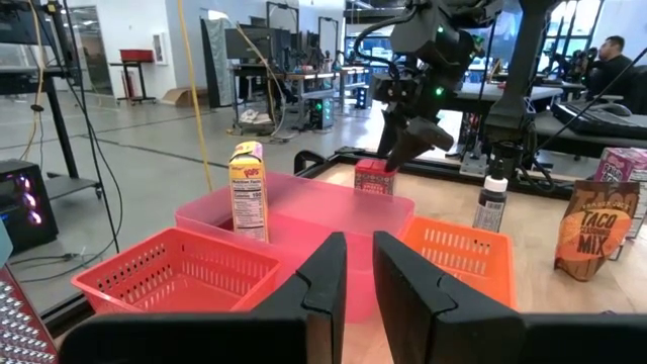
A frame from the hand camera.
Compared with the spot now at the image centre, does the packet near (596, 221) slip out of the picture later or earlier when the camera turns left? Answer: Earlier.
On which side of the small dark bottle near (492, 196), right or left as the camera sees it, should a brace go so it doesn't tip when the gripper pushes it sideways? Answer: Right.
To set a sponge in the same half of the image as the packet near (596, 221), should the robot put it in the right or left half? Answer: Right.
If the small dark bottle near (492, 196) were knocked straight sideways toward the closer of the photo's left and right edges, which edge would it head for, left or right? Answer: Right.
